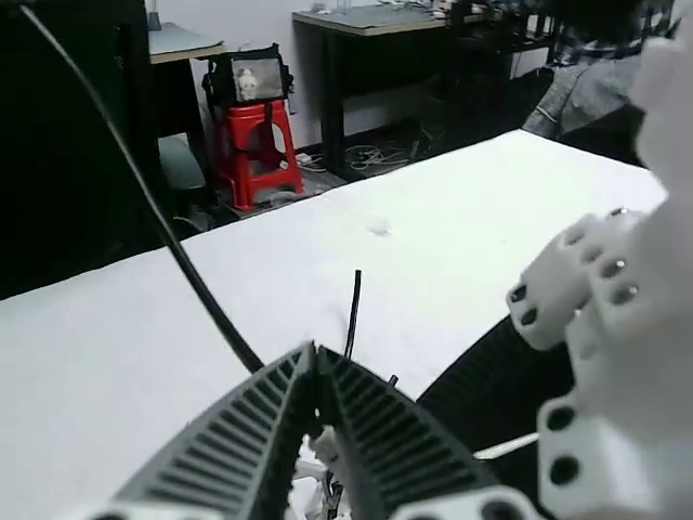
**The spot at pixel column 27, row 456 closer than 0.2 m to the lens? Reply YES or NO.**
NO

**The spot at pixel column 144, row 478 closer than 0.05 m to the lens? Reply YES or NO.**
NO

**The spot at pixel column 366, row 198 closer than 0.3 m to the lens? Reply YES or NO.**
NO

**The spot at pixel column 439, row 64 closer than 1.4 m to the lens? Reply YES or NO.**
NO

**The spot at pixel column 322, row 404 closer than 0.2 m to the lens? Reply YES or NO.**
YES

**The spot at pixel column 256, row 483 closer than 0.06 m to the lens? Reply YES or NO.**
NO

